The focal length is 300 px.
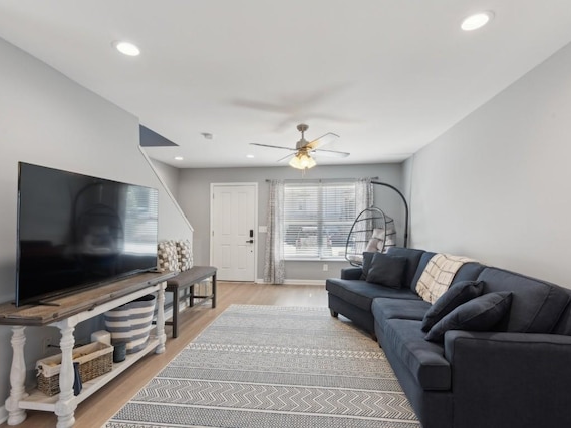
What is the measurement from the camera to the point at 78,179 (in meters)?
2.19

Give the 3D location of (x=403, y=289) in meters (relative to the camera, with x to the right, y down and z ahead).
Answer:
(1.47, 0.93, 3.66)

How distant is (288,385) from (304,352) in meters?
0.61

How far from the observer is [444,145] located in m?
3.89

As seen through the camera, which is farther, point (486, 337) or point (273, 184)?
point (273, 184)

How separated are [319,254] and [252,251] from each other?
4.68 ft

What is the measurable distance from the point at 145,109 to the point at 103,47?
1133 mm

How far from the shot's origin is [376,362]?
9.00 ft

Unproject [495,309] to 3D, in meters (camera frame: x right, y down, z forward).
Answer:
(1.33, 0.60, 1.87)

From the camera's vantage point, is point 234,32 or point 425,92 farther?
point 425,92

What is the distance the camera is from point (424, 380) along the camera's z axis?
68.3 inches

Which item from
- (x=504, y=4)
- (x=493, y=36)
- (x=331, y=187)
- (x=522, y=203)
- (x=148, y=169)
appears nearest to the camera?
(x=504, y=4)

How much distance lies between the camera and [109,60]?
2188 millimetres

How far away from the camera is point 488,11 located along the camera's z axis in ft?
5.36

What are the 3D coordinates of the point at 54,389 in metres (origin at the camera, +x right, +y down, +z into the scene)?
(-1.52, 1.16, 1.95)

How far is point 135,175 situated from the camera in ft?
11.1

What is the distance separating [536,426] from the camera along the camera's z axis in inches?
64.7

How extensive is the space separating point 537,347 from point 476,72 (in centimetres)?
198

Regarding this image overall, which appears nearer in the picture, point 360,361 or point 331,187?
point 360,361

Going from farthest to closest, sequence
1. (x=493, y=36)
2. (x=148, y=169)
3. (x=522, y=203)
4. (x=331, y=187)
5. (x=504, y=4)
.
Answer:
1. (x=331, y=187)
2. (x=148, y=169)
3. (x=522, y=203)
4. (x=493, y=36)
5. (x=504, y=4)

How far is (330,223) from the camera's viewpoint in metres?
6.09

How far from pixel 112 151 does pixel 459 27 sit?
3.13 metres

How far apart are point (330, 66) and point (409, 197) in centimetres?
381
